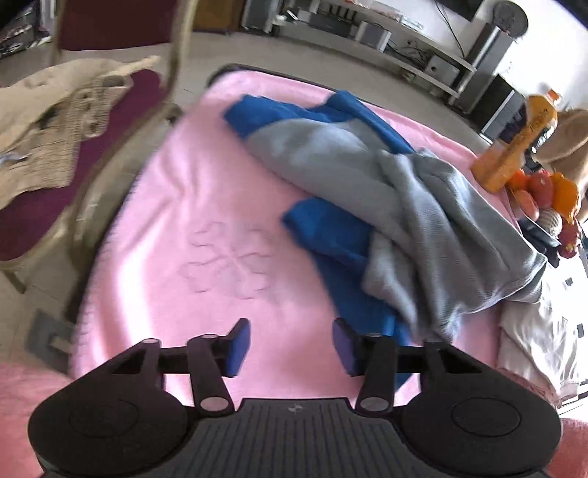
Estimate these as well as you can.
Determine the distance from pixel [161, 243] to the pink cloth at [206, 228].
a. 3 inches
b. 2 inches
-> b
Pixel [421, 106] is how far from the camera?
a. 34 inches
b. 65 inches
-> b
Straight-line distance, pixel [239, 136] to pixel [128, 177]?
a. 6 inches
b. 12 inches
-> a
